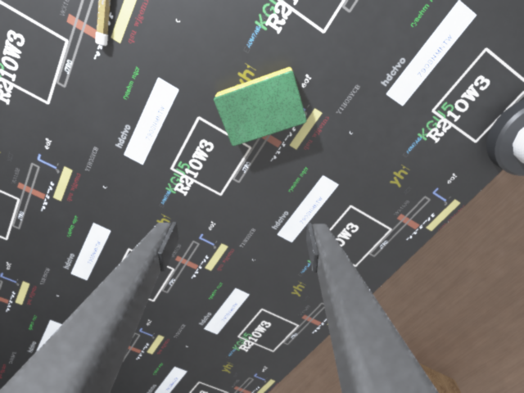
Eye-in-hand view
Left of the end effector or right of it, where's pixel (453,19)?
right

How far must you still advance to be level with the sponge at (260,107)?
227 millimeters

how far do the fingers have to go forward to get to pixel (453,19)
252 millimeters

